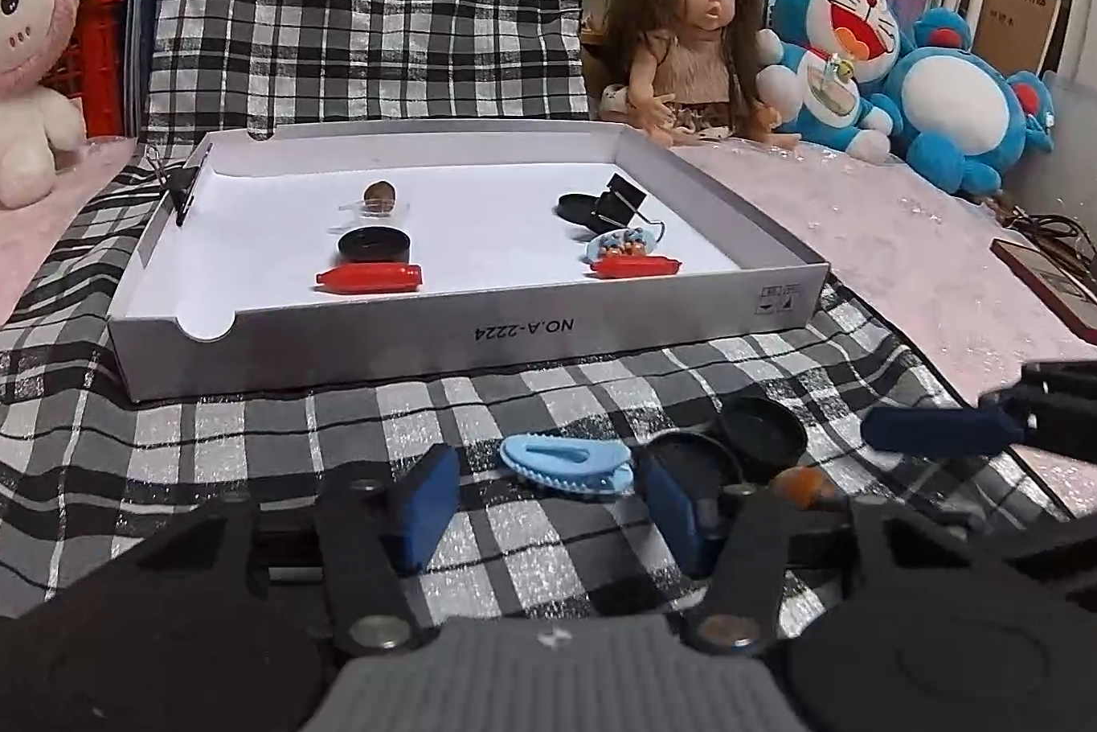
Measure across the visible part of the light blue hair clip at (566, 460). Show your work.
True size ≈ 1.7 cm
Endpoints: (564, 495), (569, 437)
Size in pixels = sqrt((569 - 564)^2 + (495 - 437)^2) = 58 px
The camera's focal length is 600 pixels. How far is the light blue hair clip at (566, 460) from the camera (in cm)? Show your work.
Depth = focal length * true size / size in pixels = 600 * 1.7 / 58 = 17.6 cm
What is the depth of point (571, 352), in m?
0.229
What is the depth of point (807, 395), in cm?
23.1
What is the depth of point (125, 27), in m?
0.379
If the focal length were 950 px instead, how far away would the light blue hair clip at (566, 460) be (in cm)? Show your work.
Depth = focal length * true size / size in pixels = 950 * 1.7 / 58 = 27.8 cm
